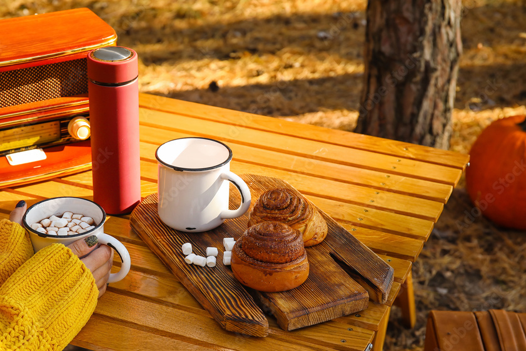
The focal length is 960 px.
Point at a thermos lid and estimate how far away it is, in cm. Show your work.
Pixel: (112, 65)
Opposite edges: (87, 66), (136, 64)
Span in the image = sqrt((136 - 87)**2 + (66 - 64)**2) = 49 px
Actual span ~ 6.1 cm
Distance = focal length * actual span / span in the image = 960 * 6.1 / 49 = 119.5 cm
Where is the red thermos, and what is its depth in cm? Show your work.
Pixel: (115, 127)
Opposite edges: (111, 46), (117, 214)
Span in the image = sqrt((117 - 111)**2 + (214 - 46)**2) = 168 px
Actual span ~ 21.6 cm
Distance = focal length * actual span / span in the image = 960 * 21.6 / 168 = 123.4 cm
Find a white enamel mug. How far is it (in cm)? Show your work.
Pixel: (68, 239)
Opposite edges: (29, 207), (129, 256)
Span in the image = sqrt((129 - 29)**2 + (256 - 207)**2) = 111 px
Actual span ~ 13.3 cm
Distance = focal length * actual span / span in the image = 960 * 13.3 / 111 = 115.0 cm
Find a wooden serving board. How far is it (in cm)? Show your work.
Pixel: (245, 305)
Opposite edges: (134, 229), (388, 293)
Span in the image = sqrt((388 - 134)**2 + (293 - 229)**2) = 262 px
Actual span ~ 31.0 cm
Distance = focal length * actual span / span in the image = 960 * 31.0 / 262 = 113.6 cm
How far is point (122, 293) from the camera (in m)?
1.143
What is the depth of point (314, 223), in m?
1.181
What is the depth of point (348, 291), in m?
1.111
